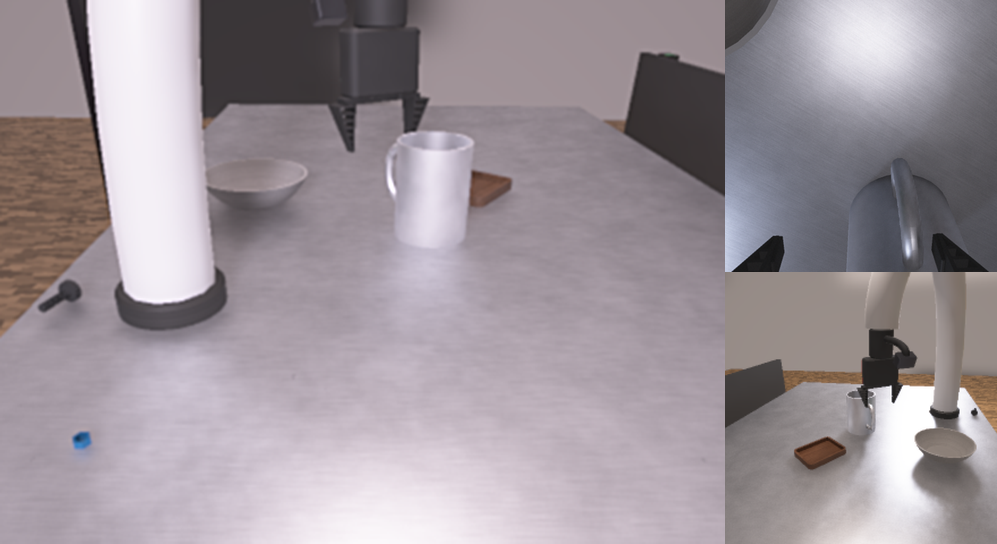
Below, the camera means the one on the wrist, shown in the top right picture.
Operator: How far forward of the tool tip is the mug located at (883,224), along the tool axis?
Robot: 36 millimeters or so.
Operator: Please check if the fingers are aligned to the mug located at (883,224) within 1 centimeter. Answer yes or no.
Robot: No.
